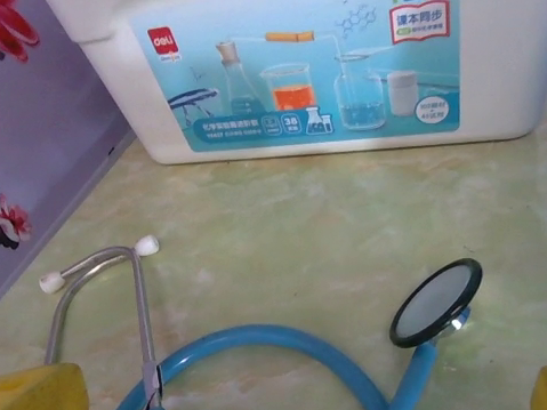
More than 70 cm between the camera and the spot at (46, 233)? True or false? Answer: False.
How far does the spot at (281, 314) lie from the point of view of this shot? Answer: Roughly 21 cm.
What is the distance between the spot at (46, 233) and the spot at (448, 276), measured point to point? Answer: Roughly 36 cm.
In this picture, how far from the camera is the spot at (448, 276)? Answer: Roughly 18 cm.
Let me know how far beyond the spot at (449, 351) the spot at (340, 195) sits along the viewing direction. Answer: Roughly 10 cm.
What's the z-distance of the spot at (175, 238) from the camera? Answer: Roughly 28 cm.
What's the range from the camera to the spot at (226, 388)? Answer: Roughly 19 cm.
